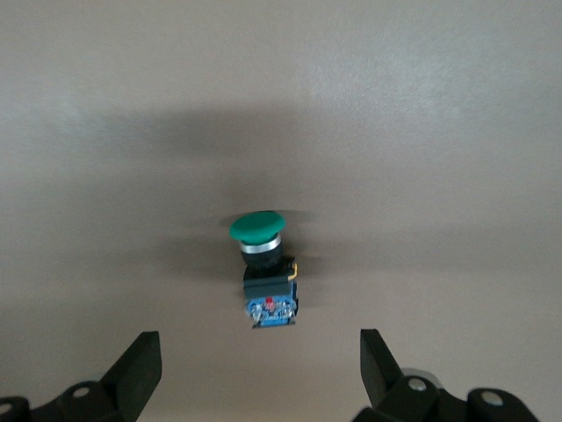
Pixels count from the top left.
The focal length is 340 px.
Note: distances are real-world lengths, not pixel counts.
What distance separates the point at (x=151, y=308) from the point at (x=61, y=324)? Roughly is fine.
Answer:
I get 0.09 metres.
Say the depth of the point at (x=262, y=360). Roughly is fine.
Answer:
The camera is 0.29 metres from the point at (x=262, y=360).
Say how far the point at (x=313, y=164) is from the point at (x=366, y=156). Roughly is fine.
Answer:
It's about 0.04 metres.
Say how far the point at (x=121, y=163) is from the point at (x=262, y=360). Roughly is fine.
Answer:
Around 0.20 metres.
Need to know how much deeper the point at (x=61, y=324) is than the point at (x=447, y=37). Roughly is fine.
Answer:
Approximately 0.08 metres.
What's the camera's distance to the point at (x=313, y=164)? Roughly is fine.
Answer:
The depth is 0.24 metres.
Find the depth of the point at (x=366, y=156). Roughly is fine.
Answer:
I'd say 0.23 metres.
